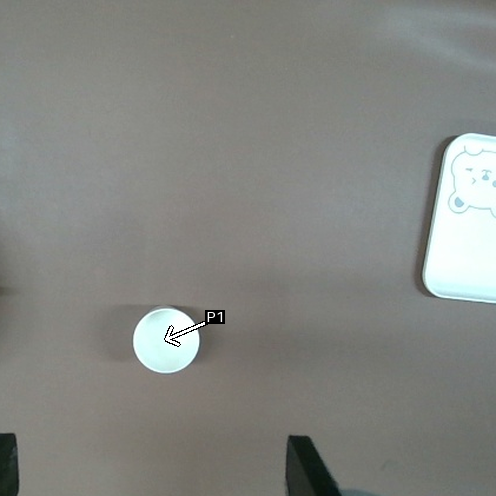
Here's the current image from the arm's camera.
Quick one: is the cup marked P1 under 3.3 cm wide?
No.
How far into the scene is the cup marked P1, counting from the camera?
53.4 cm.
